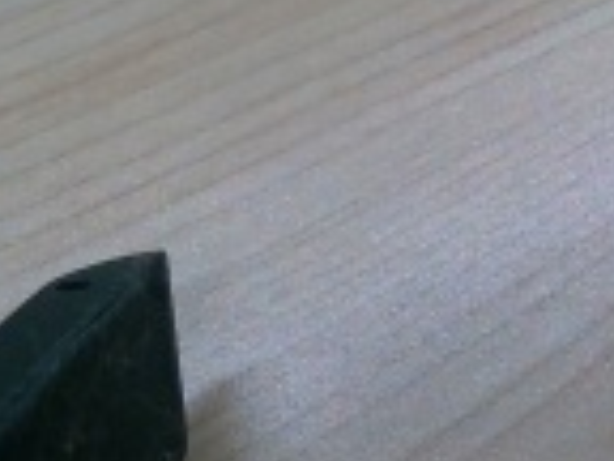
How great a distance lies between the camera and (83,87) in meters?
0.133

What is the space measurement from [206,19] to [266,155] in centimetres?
2.6

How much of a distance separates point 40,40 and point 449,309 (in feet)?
0.234

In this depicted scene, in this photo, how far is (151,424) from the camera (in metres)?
0.087

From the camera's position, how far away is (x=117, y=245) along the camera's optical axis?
0.120 m

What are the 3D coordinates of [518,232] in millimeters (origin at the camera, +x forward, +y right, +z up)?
(113, 27, 0)

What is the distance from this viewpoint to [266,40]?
13.4 centimetres

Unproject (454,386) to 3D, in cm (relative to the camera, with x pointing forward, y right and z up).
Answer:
(10.5, 1.7, -1.8)

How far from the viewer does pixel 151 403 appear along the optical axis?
0.286ft

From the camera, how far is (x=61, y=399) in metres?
0.074

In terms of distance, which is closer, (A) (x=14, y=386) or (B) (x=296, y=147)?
(A) (x=14, y=386)

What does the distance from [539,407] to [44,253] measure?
0.209ft

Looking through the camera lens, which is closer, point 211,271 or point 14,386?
point 14,386

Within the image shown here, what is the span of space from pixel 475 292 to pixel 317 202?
24 mm

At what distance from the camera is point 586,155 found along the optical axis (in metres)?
0.118

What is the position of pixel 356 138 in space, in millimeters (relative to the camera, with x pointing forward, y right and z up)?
(123, 7, 12)

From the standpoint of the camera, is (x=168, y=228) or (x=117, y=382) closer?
(x=117, y=382)

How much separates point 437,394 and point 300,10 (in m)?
0.061

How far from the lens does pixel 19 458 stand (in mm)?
68

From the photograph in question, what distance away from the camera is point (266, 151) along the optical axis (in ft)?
0.407

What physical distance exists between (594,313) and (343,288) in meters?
0.030
